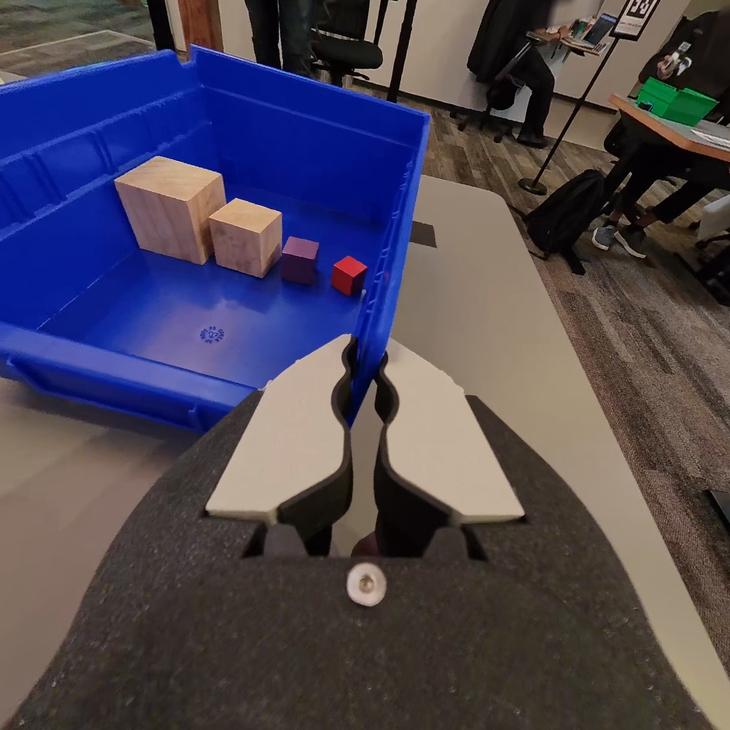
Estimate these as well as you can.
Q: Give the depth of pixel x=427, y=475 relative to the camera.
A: 7.1 centimetres
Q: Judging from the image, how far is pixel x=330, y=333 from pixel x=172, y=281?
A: 12.4 centimetres
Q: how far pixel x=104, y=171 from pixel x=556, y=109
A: 504.1 centimetres
